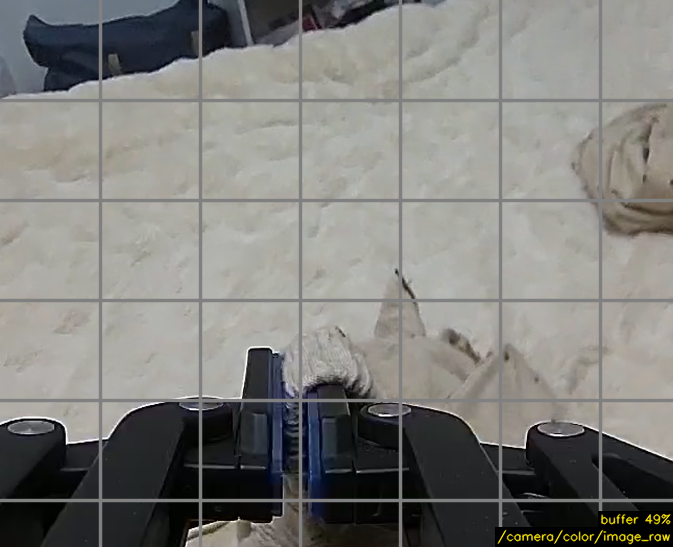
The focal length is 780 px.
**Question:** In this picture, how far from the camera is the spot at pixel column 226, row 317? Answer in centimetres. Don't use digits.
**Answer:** seventy centimetres

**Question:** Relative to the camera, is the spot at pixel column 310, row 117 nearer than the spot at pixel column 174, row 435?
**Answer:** no

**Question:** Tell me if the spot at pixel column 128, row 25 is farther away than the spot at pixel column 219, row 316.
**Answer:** yes

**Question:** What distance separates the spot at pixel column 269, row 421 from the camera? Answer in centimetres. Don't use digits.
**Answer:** eleven centimetres

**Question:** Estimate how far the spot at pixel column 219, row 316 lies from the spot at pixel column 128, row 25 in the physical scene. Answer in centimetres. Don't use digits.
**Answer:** one hundred seventy centimetres

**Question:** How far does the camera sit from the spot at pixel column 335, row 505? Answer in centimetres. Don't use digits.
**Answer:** ten centimetres

